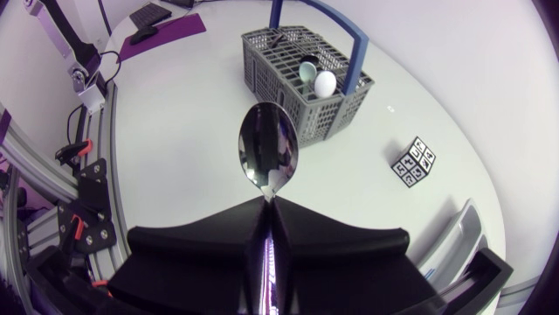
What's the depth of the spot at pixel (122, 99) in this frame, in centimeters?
39.7 centimeters
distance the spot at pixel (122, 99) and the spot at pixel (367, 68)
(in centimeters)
69.0 centimeters
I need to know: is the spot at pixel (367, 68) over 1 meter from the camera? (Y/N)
N
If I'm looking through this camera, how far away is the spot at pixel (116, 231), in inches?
8.3 inches
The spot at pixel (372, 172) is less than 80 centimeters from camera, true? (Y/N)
Y
